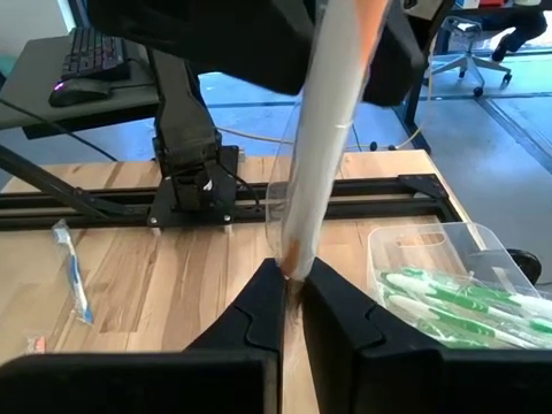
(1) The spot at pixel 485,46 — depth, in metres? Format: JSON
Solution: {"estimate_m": 3.31}
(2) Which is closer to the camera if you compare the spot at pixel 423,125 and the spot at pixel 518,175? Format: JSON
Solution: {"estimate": "spot at pixel 518,175"}
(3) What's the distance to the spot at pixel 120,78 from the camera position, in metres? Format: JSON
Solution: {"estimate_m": 0.84}
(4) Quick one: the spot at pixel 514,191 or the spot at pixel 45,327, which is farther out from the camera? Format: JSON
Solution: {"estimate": "spot at pixel 514,191"}
